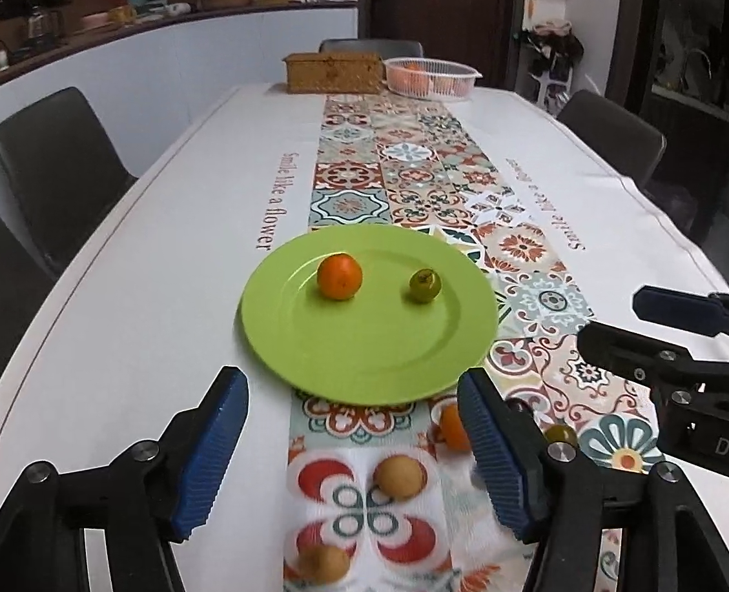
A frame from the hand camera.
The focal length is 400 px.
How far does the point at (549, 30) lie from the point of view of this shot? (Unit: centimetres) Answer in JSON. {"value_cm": 164.0}
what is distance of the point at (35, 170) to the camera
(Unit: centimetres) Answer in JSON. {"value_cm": 66.6}
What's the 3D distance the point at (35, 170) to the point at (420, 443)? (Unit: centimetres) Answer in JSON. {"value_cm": 99.4}
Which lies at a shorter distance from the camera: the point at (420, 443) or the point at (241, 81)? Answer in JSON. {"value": "point at (420, 443)"}
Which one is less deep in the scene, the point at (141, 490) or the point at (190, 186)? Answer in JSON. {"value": "point at (141, 490)"}
